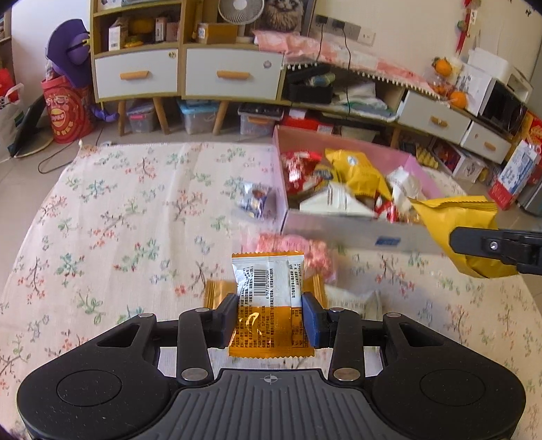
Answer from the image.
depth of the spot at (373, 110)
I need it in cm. approximately 99.7 cm
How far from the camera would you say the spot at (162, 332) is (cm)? approximately 8.3 cm
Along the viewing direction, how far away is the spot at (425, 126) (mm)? approximately 1041 mm
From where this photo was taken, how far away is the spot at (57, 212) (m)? approximately 0.257 m
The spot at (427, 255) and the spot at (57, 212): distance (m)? approximately 0.492 m
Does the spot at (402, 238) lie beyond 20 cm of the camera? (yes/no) yes
